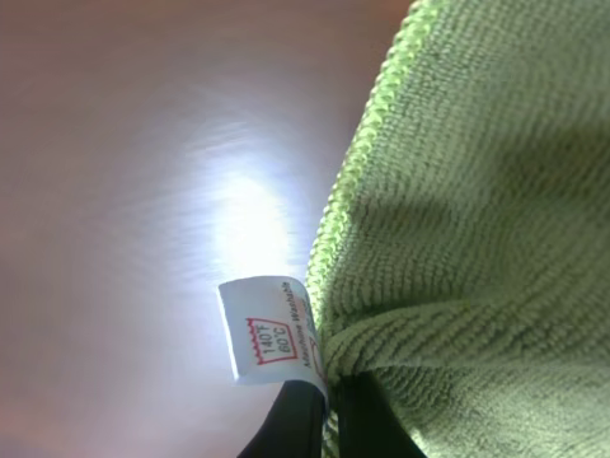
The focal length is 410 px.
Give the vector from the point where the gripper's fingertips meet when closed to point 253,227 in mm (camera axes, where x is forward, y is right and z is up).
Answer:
(11, -17, 35)

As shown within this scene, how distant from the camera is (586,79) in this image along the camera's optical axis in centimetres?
9.0

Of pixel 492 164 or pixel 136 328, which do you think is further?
pixel 136 328

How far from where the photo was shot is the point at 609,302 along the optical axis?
9.0cm

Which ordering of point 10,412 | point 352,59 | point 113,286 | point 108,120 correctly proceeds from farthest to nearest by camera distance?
point 10,412 → point 113,286 → point 108,120 → point 352,59

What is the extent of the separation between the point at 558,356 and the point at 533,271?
20 millimetres

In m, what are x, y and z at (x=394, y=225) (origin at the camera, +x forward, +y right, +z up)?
(0.099, 0.022, 0.001)

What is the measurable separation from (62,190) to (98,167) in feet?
0.051

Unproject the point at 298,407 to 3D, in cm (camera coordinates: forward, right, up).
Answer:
(6.8, -0.1, -2.9)

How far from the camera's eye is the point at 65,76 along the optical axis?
0.342 ft

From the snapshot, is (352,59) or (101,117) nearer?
(352,59)

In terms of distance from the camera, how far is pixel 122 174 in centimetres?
11.1

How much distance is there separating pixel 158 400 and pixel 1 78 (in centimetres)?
10.6

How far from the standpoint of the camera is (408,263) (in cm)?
9.8

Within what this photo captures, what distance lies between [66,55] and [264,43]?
51mm

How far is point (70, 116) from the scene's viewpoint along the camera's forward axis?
0.108 metres

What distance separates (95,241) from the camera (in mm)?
122

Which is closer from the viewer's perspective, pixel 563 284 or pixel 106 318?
pixel 563 284

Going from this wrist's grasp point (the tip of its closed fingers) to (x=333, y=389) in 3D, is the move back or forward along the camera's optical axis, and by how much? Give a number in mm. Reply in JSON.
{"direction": "back", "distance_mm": 20}

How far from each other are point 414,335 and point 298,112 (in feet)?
0.185

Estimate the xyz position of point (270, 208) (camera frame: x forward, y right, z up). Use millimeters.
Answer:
(102, -8, 5)

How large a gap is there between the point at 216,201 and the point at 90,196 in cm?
3.9

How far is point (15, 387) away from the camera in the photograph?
0.531 feet

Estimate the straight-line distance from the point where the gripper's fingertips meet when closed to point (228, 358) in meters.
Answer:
0.041

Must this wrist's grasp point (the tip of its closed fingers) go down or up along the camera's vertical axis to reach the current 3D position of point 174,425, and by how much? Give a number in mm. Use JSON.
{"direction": "down", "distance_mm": 34}

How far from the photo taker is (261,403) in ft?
0.423

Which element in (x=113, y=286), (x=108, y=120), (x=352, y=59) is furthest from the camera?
(x=113, y=286)
